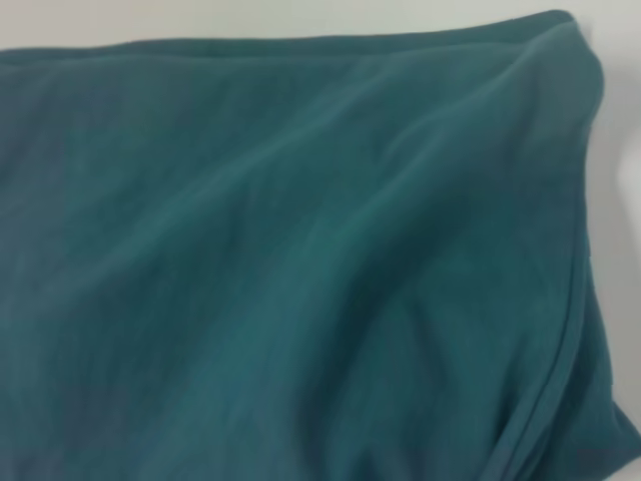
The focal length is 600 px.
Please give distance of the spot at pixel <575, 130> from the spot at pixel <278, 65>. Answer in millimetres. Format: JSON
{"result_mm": 136}
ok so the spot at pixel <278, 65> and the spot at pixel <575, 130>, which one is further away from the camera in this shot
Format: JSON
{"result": "spot at pixel <278, 65>"}
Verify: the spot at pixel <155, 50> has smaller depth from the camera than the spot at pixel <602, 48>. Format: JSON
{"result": false}
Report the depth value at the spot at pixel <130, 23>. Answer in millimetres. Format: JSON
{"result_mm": 332}
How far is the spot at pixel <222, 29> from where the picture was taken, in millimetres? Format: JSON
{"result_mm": 313}
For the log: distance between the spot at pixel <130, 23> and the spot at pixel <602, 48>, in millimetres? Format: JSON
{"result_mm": 237}
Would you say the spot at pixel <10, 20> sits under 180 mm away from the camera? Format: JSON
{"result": false}
